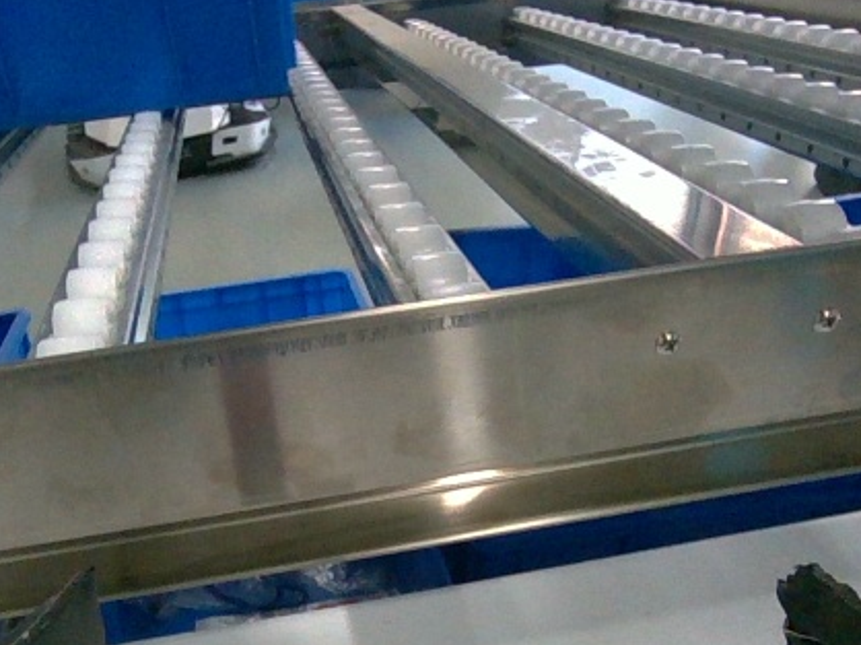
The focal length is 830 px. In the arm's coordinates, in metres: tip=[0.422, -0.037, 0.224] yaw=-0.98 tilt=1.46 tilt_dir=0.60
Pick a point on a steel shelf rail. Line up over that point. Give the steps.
Steel shelf rail: at (365, 421)
Spot straight below the gripper: below the image
Gap right in the image ≈ -0.012 m
Gap up in the image ≈ 0.148 m
Image right, in the arm's axes = (cos(yaw), sin(yaw)) = (cos(-0.98), sin(-0.98)) = (0.557, -0.830)
Image up, in the arm's axes = (-sin(yaw), cos(yaw)) = (0.830, 0.557)
Move = gap right * image right + gap up * image up = -0.012 * (0.557, -0.830) + 0.148 * (0.830, 0.557) = (0.116, 0.092) m
New position = tip + move = (0.422, -0.037) + (0.116, 0.092) = (0.538, 0.055) m
Distance to move = sqrt(0.116^2 + 0.092^2) = 0.148 m
Already lined up (within 0.02 m)? 0.148 >= 0.02, so no
